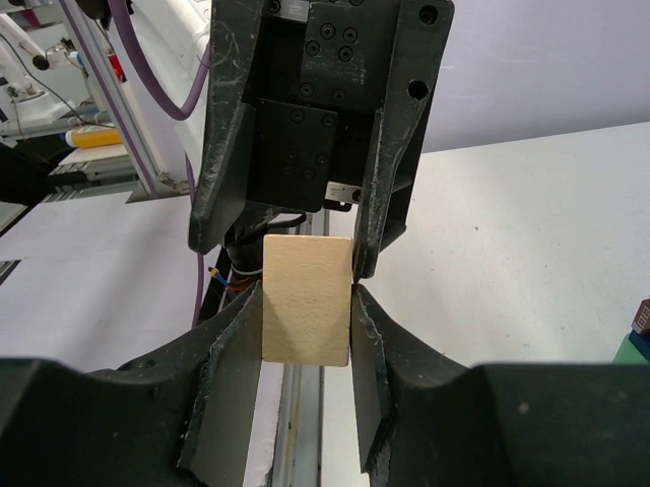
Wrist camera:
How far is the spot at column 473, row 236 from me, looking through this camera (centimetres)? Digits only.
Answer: 53.7
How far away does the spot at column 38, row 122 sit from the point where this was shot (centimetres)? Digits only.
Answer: 115.8
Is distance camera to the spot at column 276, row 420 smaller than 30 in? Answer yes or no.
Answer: Yes.
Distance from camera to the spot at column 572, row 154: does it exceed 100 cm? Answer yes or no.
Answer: No.
